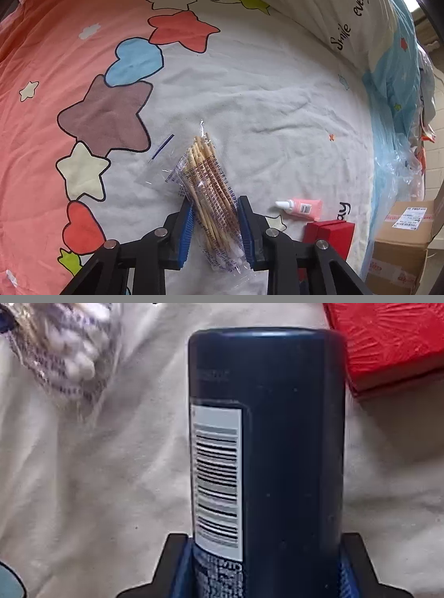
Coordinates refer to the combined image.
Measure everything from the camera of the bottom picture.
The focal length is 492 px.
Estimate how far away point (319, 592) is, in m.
0.101
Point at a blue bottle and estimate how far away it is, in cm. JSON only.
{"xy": [263, 557], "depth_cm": 9.8}
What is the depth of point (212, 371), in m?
0.098
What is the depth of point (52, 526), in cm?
19.3
